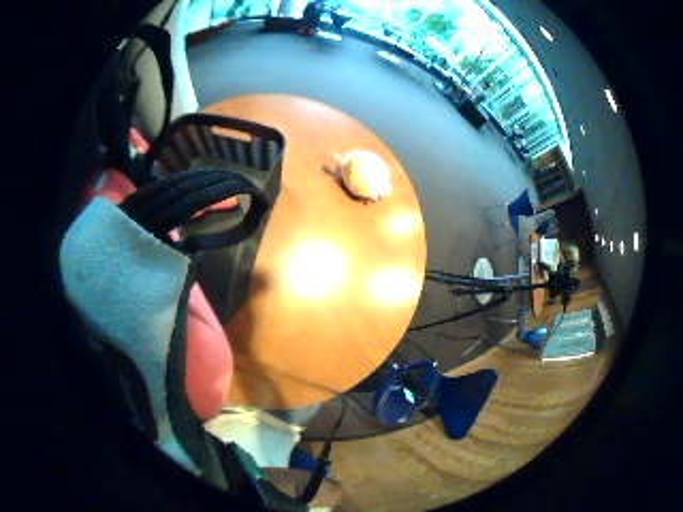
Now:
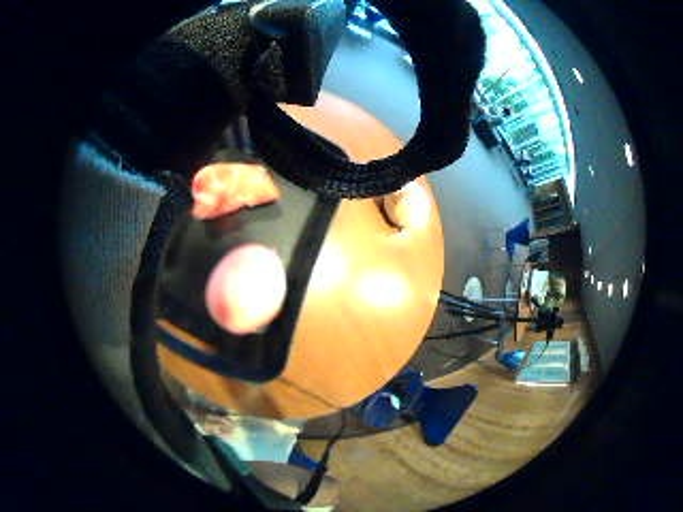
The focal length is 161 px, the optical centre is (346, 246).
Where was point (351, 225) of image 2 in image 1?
[313, 210]
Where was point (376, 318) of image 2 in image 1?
[351, 298]
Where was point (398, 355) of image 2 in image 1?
[384, 337]
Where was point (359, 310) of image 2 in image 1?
[329, 289]
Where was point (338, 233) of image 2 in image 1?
[299, 216]
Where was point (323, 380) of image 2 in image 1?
[300, 367]
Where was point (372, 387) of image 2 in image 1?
[360, 372]
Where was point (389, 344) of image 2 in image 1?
[372, 327]
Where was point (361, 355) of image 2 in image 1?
[339, 338]
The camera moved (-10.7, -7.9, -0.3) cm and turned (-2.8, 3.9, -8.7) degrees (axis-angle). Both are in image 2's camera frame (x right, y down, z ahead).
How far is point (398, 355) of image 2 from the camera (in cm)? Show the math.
In image 1: (384, 337)
Lens distortion: too large to triangulate
Estimated depth ≈ 39.2 cm
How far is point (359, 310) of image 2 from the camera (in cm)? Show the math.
In image 1: (329, 289)
Lens distortion: small
With the camera's turn undone = (329, 289) rotated by (2.8, -3.9, 8.7) degrees = (312, 277)
Shift in x = 312 − 359 = -47 px
Pixels from centre = 312 − 346 = -34 px
Depth = (focal length × move right − pixels from centre × move ahead) / shift = (161 × (-10.7) − (-34) × (-0.3)) / (-47) = (-1722.7 − 10.2) / (-47) = -1732.9 / (-47) = 36.9 cm
